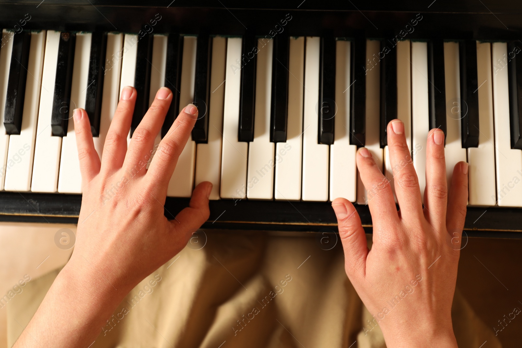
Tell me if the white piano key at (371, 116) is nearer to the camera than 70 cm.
Yes
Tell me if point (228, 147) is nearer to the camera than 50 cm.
Yes
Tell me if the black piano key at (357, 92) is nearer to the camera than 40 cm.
Yes
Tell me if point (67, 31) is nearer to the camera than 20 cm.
No
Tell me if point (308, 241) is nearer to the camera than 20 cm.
No
